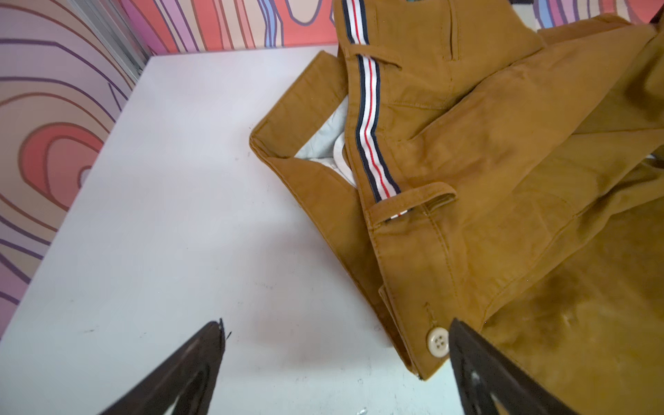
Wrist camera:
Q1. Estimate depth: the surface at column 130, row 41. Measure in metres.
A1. About 0.319 metres.

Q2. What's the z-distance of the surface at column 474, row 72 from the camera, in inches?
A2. About 8.3 inches.

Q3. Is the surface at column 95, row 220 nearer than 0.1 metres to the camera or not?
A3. No.

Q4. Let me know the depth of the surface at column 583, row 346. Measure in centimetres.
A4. About 14.8 centimetres.

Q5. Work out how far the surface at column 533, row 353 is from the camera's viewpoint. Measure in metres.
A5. About 0.150 metres.

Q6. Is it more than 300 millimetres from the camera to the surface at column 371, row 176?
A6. No.

